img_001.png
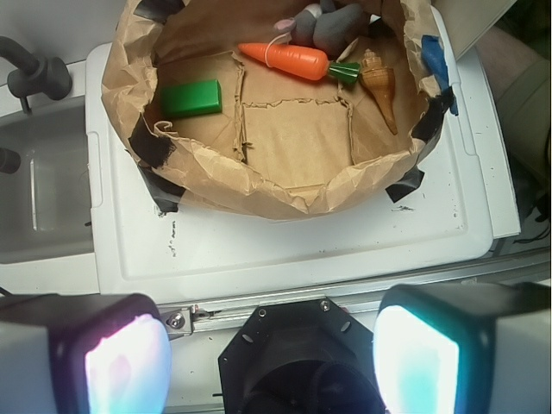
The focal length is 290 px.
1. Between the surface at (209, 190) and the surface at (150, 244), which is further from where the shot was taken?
The surface at (150, 244)
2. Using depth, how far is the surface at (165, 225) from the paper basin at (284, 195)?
About 16.9 cm
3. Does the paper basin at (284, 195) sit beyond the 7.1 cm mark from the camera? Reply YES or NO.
YES
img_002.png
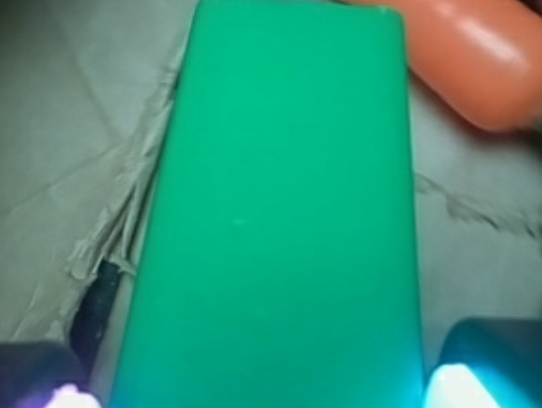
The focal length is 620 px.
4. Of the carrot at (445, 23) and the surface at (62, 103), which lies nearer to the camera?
The carrot at (445, 23)
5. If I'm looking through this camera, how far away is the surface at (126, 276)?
About 16.1 cm
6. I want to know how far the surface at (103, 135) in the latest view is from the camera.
About 16.5 cm
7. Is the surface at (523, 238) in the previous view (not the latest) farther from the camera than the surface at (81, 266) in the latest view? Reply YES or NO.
YES
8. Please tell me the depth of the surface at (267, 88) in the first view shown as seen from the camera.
About 29.1 cm
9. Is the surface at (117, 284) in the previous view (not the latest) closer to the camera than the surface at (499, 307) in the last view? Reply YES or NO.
NO
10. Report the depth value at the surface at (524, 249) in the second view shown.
About 15.5 cm
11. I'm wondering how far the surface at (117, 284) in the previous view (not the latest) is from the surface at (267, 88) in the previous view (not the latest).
About 25.4 cm
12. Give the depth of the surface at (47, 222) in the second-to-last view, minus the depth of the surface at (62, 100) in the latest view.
16.2 cm
